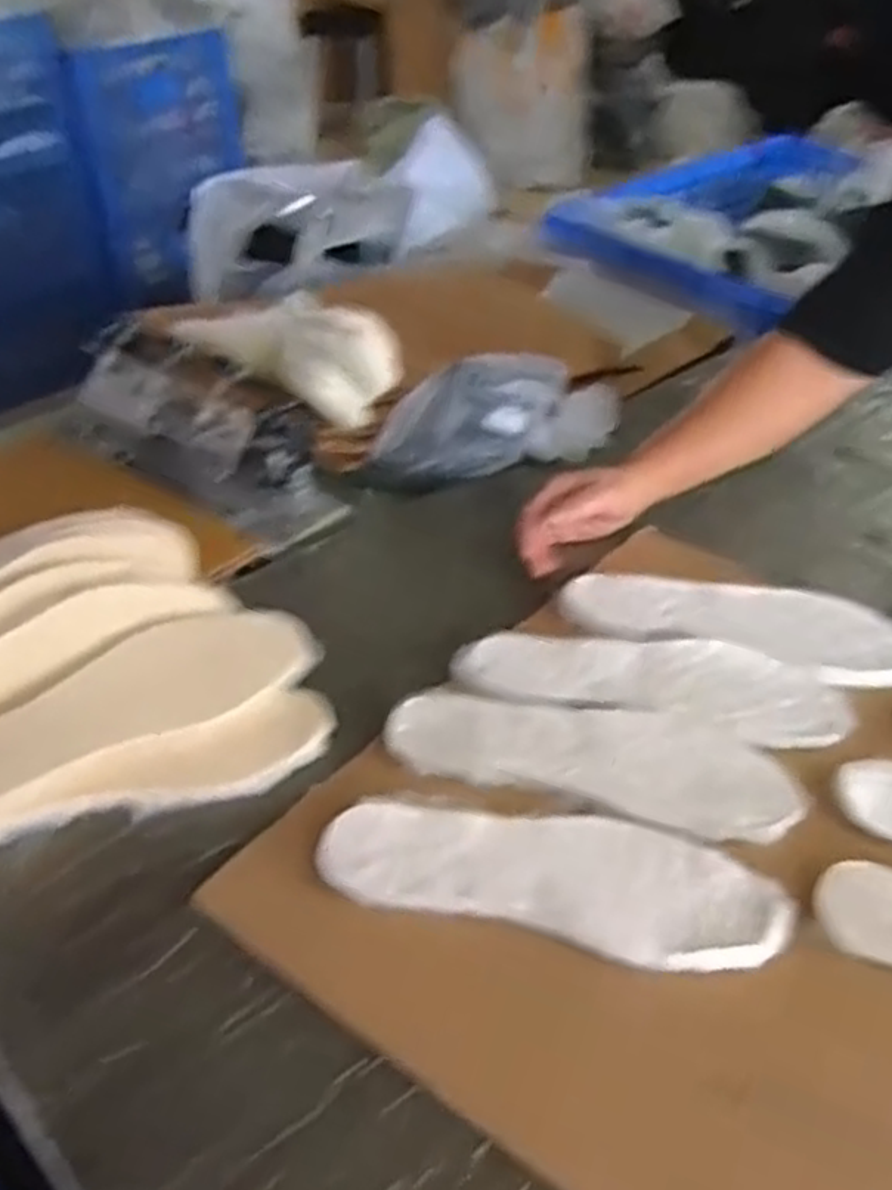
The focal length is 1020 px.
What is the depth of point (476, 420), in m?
1.00
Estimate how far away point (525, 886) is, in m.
0.64
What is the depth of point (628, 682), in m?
0.78
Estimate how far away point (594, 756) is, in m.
0.71
